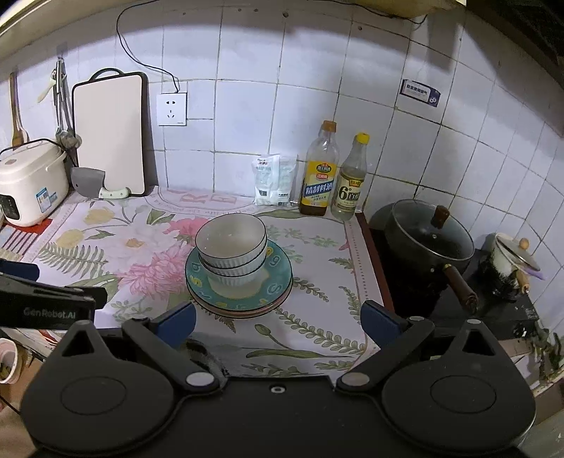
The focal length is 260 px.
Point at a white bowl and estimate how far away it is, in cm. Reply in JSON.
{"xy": [230, 240], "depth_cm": 43.6}
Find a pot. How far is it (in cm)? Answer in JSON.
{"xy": [427, 239], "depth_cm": 55.5}
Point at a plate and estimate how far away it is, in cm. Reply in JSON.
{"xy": [273, 280], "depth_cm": 49.8}
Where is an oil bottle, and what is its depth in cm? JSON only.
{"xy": [322, 158], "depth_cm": 62.5}
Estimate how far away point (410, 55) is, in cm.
46.1
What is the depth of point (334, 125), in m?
0.579
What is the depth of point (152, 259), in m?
0.532
